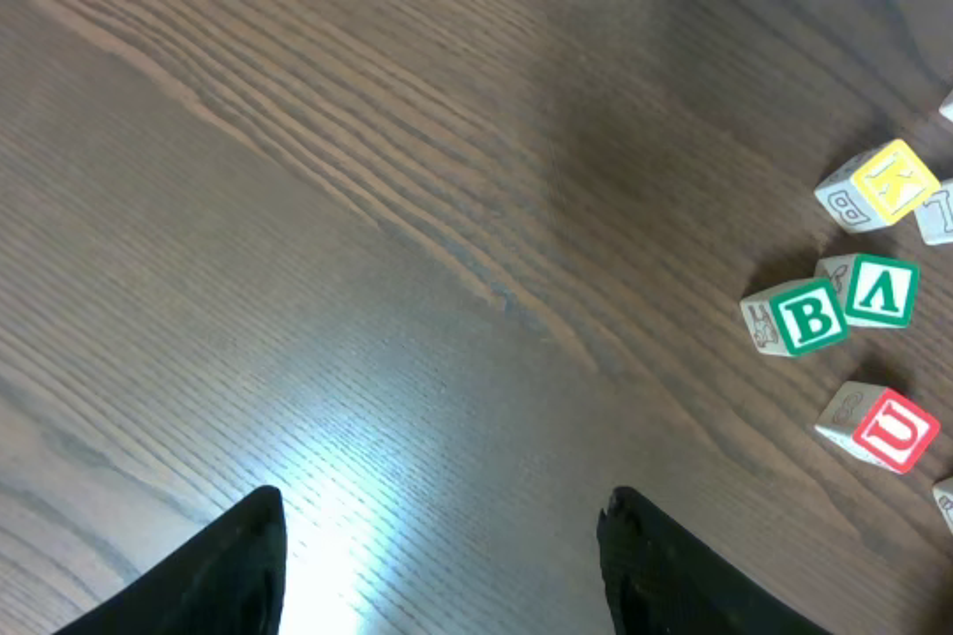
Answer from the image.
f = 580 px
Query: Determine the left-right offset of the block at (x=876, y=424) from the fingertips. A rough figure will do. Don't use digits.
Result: Twenty-one centimetres to the right
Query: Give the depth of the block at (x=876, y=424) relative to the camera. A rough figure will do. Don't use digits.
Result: Twenty-seven centimetres
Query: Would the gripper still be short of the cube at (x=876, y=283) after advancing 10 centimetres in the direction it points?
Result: Yes
